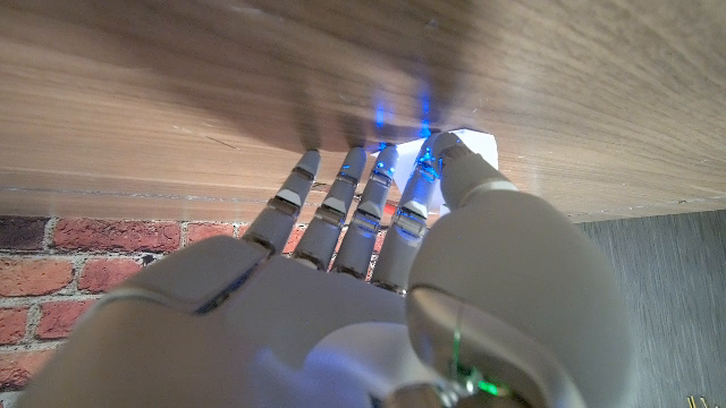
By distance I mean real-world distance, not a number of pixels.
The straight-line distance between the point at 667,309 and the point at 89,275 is 214.6 cm.
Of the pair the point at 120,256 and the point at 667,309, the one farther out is the point at 667,309.
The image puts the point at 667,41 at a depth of 9.1 cm.
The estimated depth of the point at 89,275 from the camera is 47.4 cm.
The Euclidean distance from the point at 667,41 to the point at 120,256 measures 72.9 cm.
